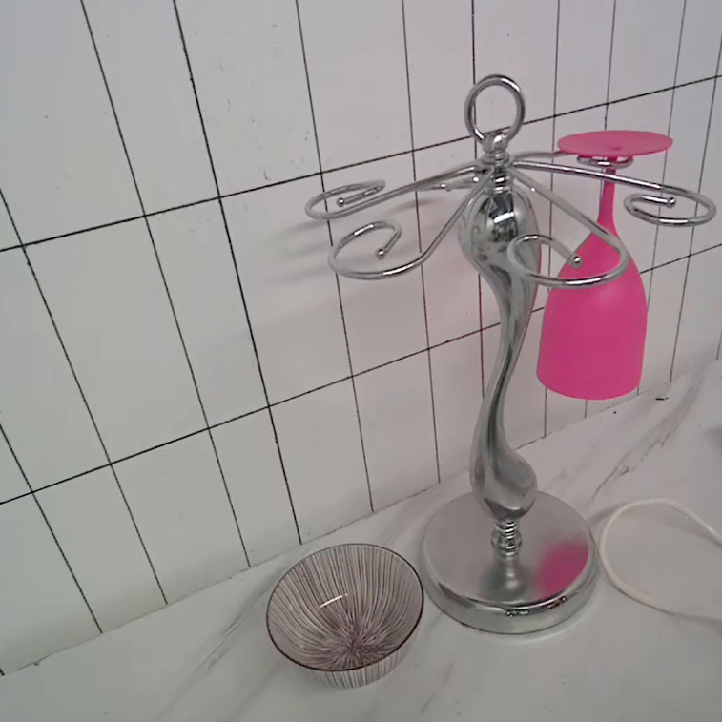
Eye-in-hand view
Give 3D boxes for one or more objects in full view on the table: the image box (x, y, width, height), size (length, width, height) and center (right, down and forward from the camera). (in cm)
ribbed glass bowl: [267, 544, 156, 144], [10.2, 9.8, 4.7], [-1.1, 18.6, 46.1] cm

